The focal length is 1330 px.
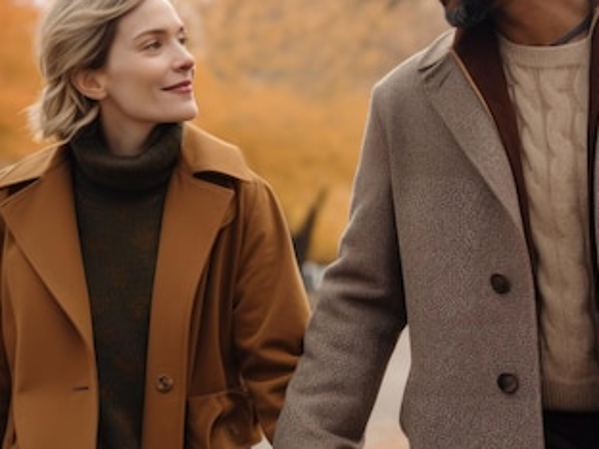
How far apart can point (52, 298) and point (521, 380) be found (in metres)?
1.20

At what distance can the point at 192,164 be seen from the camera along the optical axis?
3421 millimetres

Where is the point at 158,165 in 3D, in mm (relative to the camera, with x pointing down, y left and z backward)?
(-148, 356, -3352)

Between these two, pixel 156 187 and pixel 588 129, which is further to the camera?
pixel 156 187

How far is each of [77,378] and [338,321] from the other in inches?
25.8

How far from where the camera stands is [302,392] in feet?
10.1

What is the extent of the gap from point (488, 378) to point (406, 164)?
0.53m

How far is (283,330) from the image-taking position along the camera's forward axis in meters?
3.37

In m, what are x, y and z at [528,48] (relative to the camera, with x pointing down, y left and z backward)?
(-0.38, -0.50, -2.91)

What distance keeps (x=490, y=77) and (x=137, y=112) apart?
37.6 inches

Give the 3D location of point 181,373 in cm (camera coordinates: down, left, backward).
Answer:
(36, 29, -324)

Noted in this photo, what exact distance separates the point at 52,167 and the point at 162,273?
1.48ft

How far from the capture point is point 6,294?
3.40 metres

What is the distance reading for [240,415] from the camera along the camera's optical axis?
3.40 m

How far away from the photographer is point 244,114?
26.3 metres

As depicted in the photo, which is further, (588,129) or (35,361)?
(35,361)

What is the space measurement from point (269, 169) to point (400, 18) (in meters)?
6.82

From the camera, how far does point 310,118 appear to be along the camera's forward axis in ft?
87.5

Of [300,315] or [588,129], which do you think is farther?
[300,315]

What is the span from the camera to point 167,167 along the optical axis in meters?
3.40

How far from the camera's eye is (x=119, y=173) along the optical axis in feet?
11.0
